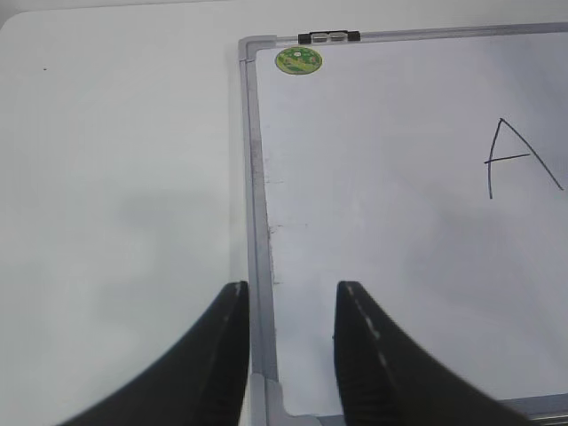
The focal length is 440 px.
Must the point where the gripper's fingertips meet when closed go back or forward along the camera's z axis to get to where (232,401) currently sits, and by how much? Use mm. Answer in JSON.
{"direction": "back", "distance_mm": 28}

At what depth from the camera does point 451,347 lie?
12.23 inches

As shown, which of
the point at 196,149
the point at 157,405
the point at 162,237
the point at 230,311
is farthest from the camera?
the point at 196,149

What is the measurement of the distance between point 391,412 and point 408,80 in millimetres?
480

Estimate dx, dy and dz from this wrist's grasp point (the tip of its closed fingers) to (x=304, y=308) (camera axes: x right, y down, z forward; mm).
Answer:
(13, 47, 209)

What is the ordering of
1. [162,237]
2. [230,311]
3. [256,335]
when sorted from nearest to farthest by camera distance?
[230,311]
[256,335]
[162,237]

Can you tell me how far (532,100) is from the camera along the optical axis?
18.64 inches

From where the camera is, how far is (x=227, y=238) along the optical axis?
1.220 feet

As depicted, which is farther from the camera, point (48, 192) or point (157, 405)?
point (48, 192)

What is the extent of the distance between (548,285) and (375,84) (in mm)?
268

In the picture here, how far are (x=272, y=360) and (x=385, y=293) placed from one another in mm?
100

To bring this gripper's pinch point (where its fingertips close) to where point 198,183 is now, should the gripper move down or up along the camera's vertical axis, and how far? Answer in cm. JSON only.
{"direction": "up", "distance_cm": 5.0}

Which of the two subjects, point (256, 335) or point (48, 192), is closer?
point (256, 335)

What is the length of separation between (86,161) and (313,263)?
24.6cm

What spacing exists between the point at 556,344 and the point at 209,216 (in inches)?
11.17

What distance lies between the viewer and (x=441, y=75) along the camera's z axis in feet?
1.65

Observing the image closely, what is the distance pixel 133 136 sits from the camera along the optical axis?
0.45 metres

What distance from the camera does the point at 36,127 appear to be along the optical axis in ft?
1.51

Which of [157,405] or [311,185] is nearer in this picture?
[157,405]

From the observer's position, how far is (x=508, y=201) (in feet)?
1.28

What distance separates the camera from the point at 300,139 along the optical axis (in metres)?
0.44

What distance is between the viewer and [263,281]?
342 mm

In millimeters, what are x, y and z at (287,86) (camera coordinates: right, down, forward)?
(3, -126, 492)

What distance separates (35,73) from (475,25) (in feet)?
1.79

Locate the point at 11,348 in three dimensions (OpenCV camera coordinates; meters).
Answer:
(-0.196, 0.108, 0.316)

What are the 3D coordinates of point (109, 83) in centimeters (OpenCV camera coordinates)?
(-20.0, -13.2, 50.4)

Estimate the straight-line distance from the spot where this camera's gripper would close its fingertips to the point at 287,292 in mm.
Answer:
221
